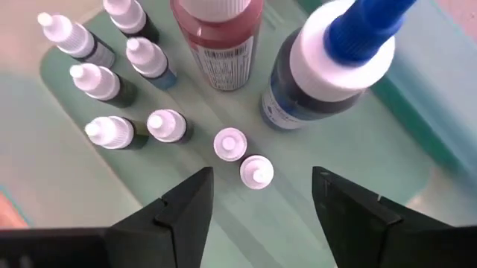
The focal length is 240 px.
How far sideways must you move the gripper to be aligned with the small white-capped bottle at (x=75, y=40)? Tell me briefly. 100 mm to the left, roughly.
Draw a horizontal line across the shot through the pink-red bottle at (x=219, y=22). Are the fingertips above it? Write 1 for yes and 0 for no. 0.
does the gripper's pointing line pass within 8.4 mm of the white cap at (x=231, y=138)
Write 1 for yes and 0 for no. 0
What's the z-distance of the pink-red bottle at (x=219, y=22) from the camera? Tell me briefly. Somewhere near 84 mm.
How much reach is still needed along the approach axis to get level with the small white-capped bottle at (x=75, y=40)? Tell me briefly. It's 42 mm.
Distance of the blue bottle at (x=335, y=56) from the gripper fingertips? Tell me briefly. I'd put it at 60 mm.
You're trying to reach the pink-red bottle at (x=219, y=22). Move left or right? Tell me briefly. Easy: left.
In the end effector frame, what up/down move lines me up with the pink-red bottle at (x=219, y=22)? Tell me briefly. Moving 63 mm up aligns it.
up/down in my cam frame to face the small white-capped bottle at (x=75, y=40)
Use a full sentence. Head up to aim at the small white-capped bottle at (x=75, y=40).
